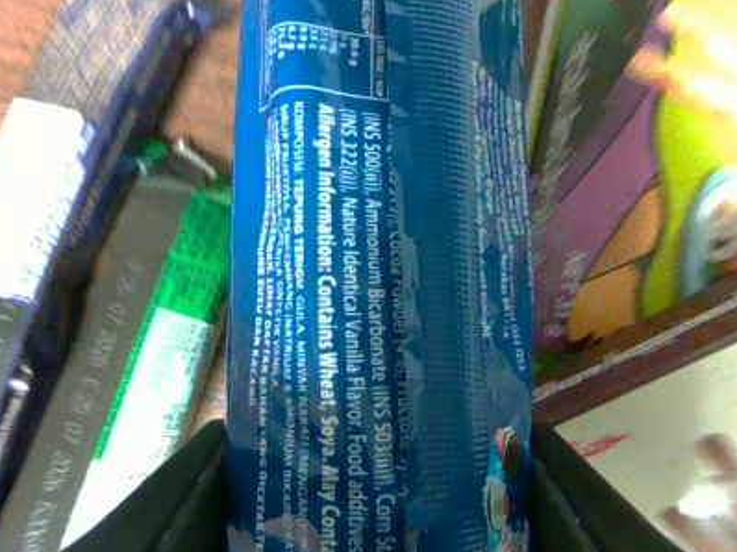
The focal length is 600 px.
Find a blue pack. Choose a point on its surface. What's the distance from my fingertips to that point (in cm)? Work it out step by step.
Where the fingertips would meet: pixel (368, 455), depth ≈ 9.5 cm
Blue pack: pixel (382, 297), depth ≈ 7.3 cm
Ahead = object depth - fingertip depth = 7.3 - 9.5 = -2.2 cm
Right of the fingertips ≈ 0.2 cm
Down from the fingertips ≈ -2.7 cm
Distance = sqrt(ahead^2 + right^2 + down^2) = sqrt((-2.2)^2 + 0.2^2 + (-2.7)^2) = 3.5 cm
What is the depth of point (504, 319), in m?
0.08
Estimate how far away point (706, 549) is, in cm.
9.1
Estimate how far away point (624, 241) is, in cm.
12.1
